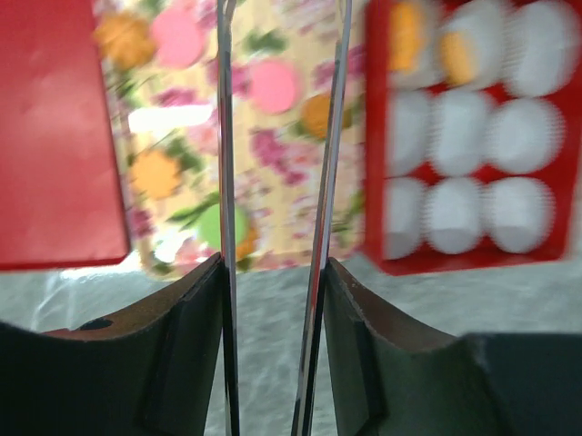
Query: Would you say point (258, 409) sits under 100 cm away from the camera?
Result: yep
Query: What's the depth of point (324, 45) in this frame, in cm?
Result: Maybe 32.2 cm.
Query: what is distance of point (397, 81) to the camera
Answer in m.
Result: Roughly 0.327 m.
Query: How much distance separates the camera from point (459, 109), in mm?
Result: 343 mm.
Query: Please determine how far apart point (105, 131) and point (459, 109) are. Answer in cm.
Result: Roughly 32.9 cm in a straight line.
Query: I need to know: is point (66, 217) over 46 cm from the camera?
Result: nope
